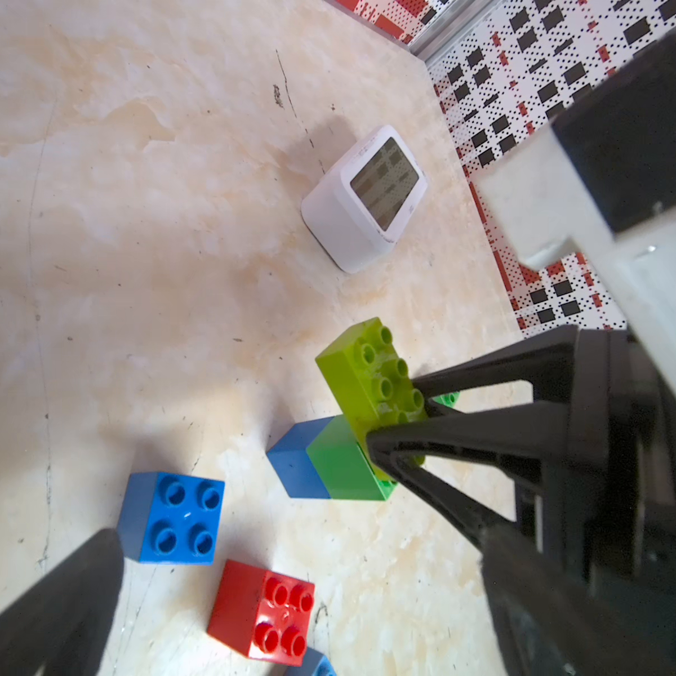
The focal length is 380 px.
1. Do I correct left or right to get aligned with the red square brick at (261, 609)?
left
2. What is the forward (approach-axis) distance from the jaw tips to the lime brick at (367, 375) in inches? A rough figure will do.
3
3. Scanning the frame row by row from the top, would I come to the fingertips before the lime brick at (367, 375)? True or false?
False
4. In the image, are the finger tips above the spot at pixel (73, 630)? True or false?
True
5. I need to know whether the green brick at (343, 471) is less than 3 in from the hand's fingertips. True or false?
False
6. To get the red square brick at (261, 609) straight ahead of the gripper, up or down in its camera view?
down
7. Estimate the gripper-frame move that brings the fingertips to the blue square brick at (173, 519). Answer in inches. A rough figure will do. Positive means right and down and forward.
(-2, 2, 2)
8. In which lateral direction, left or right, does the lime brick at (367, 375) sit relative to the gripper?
right
